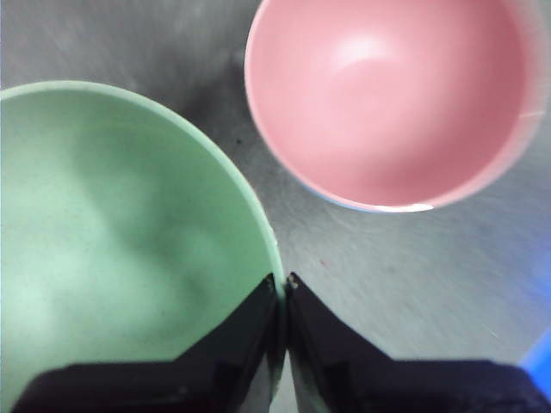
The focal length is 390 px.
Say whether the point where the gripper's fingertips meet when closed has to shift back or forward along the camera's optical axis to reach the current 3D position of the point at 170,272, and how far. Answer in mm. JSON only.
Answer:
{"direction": "forward", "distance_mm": 38}

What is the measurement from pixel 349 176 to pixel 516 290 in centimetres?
14.2

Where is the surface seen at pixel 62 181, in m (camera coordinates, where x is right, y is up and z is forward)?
(-0.088, 0.010, 0.158)

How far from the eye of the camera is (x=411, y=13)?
0.264m

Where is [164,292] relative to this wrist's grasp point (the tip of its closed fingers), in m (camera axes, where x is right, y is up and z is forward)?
(-0.051, -0.011, 0.038)

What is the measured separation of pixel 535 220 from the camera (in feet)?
0.902

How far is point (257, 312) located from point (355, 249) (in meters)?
0.198

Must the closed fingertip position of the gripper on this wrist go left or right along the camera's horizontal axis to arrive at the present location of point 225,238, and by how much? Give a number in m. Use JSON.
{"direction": "left", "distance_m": 0.023}

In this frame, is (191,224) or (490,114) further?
(490,114)

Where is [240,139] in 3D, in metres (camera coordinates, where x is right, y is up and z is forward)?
(-0.033, 0.054, 0.309)

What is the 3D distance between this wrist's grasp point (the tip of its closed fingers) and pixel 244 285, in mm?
26

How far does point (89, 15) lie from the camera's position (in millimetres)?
333

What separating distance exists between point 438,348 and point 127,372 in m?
0.266

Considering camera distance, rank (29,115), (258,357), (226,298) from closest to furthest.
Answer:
(258,357), (29,115), (226,298)

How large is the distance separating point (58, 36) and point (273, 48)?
21.6cm

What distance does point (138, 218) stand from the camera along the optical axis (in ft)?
0.553

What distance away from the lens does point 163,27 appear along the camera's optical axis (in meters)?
0.325

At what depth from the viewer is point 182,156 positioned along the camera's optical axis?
0.148 m

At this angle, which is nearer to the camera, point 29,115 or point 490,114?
point 29,115

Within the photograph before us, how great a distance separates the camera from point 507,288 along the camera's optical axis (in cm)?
27.2

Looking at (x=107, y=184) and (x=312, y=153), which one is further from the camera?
(x=312, y=153)

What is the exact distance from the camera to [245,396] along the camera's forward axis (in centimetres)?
7.8

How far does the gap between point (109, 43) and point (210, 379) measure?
0.345 meters

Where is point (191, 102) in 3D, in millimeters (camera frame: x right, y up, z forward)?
(-73, 84, 316)

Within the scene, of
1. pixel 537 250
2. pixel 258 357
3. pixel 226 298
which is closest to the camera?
pixel 258 357

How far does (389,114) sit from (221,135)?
0.423 ft

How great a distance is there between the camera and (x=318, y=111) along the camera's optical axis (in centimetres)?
28.0
